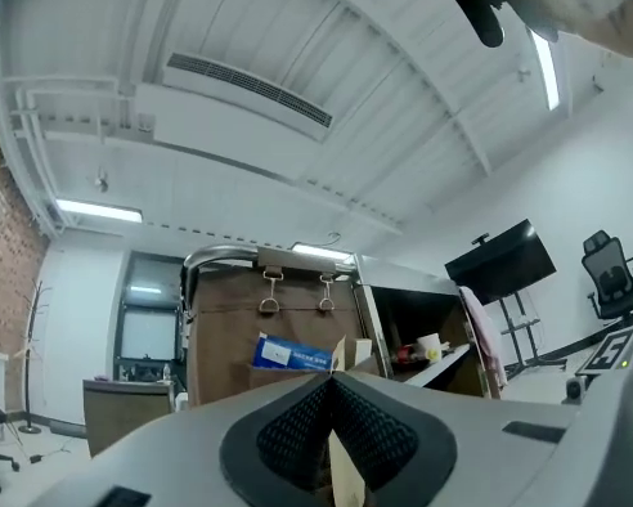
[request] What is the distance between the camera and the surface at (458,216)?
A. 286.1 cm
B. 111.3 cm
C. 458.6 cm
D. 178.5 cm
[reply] A.
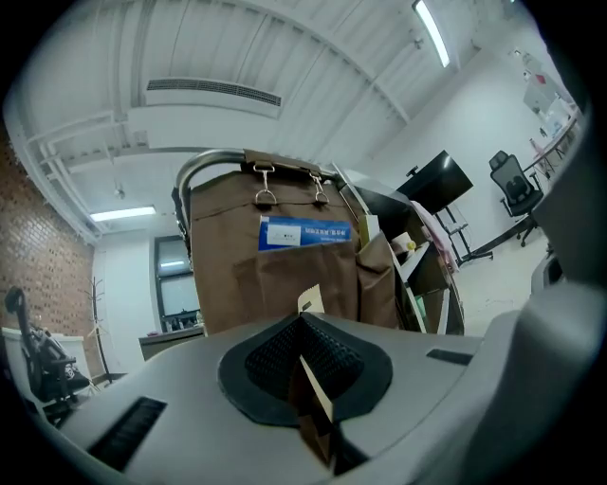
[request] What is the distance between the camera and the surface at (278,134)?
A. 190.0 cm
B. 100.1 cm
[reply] A.
